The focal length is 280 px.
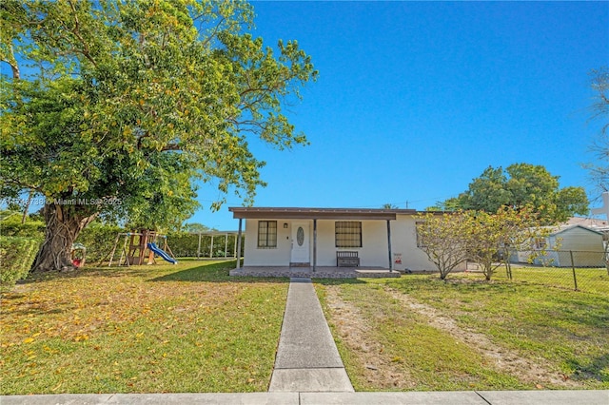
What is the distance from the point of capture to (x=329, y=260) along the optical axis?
1323 centimetres

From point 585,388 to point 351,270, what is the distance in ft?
29.0

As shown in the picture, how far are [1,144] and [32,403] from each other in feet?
31.1

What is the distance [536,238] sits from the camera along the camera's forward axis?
9.59 m

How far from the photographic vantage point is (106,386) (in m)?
2.80

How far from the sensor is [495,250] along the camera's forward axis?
9914 millimetres

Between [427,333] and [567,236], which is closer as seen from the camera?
[427,333]

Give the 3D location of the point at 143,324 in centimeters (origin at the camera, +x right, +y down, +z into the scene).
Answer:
(-281, 213, 482)

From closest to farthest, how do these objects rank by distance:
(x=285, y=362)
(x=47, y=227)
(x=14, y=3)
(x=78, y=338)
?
(x=285, y=362), (x=78, y=338), (x=14, y=3), (x=47, y=227)

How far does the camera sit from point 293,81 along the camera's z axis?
12.8 meters

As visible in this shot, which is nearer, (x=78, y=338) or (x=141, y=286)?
(x=78, y=338)

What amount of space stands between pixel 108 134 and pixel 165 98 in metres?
3.31

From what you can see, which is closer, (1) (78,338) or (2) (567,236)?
(1) (78,338)

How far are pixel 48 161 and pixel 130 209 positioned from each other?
277cm

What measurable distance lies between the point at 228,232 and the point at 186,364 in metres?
17.6

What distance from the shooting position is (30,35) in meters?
8.70

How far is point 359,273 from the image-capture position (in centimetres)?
1104

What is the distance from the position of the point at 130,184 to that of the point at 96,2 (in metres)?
6.17

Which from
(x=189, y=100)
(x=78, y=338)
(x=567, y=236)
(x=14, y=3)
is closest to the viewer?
(x=78, y=338)

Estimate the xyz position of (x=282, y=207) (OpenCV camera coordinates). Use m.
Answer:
(-0.97, 0.23, 12.02)

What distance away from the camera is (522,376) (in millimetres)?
3125

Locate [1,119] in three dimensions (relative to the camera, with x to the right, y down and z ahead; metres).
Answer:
(-8.83, -2.43, 8.05)

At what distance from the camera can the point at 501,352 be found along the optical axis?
3.82m
